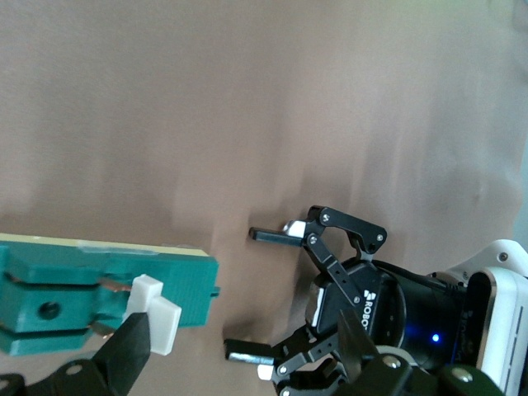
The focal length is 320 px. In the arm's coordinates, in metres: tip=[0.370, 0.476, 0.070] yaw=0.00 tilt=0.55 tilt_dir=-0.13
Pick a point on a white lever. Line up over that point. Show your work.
White lever: at (155, 313)
Spot straight below the gripper: (210, 283)
Error right in the picture ≈ -0.043 m
Error up in the picture ≈ 0.010 m (measured in the arm's xy plane; from this camera angle, the point appears below the landing spot)
Picture right, in the arm's axes = (cos(yaw), sin(yaw)) = (cos(0.00), sin(0.00)) = (1.000, 0.000)
Picture up, in the arm's axes = (-sin(yaw), cos(yaw)) = (0.000, 1.000)
Move = error right × picture right + error up × picture up = -0.043 × (1.000, 0.000) + 0.010 × (0.000, 1.000) = (-0.043, 0.010) m
Target = tip + move = (0.370, 0.476) + (-0.043, 0.010) = (0.327, 0.486) m
Distance to move = √((-0.043)² + 0.010²) = 0.044 m
Lined up to begin with (within 0.02 m)? 0.044 ≥ 0.02, so no
